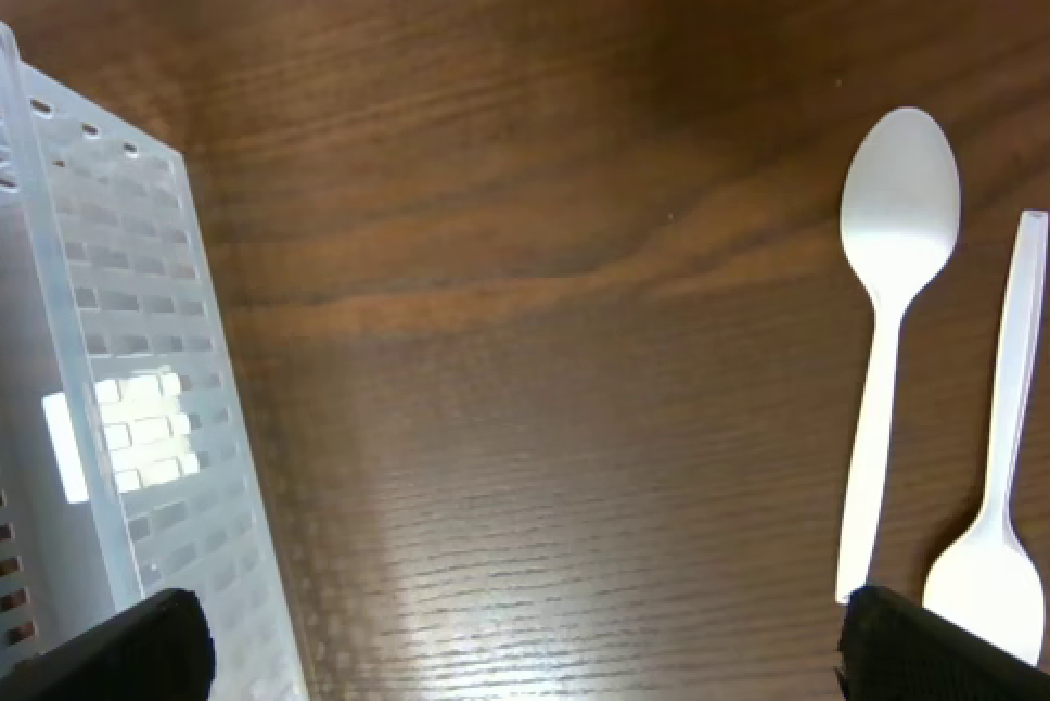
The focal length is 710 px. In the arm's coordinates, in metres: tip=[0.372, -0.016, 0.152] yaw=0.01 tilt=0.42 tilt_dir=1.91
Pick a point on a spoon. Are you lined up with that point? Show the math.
Spoon: pixel (901, 196)
Going straight down, the gripper lands at: (578, 467)
Error right in the picture ≈ 0.106 m
Error up in the picture ≈ 0.094 m
Picture right, in the arm's axes = (cos(yaw), sin(yaw)) = (cos(0.01), sin(0.01)) = (1.000, 0.010)
Picture up, in the arm's axes = (-sin(yaw), cos(yaw)) = (-0.010, 1.000)
Move = error right * picture right + error up * picture up = 0.106 * (1.000, 0.010) + 0.094 * (-0.010, 1.000) = (0.105, 0.095) m
Goal = tip + move = (0.372, -0.016) + (0.105, 0.095) = (0.477, 0.079) m
Distance to move = sqrt(0.105^2 + 0.095^2) = 0.142 m
Lined up (within 0.02 m)? 0.142 >= 0.02, so no
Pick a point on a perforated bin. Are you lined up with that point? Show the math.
Perforated bin: pixel (44, 495)
Going straight down, the gripper lands at: (578, 467)
Error right in the picture ≈ -0.218 m
Error up in the picture ≈ -0.018 m
Picture right, in the arm's axes = (cos(yaw), sin(yaw)) = (cos(0.01), sin(0.01)) = (1.000, 0.010)
Picture up, in the arm's axes = (-sin(yaw), cos(yaw)) = (-0.010, 1.000)
Move = error right * picture right + error up * picture up = -0.218 * (1.000, 0.010) + (-0.018) * (-0.010, 1.000) = (-0.218, -0.020) m
Goal = tip + move = (0.372, -0.016) + (-0.218, -0.020) = (0.154, -0.036) m
Distance to move = sqrt((-0.218)^2 + (-0.020)^2) = 0.219 m
Lined up (within 0.02 m)? 0.219 >= 0.02, so no
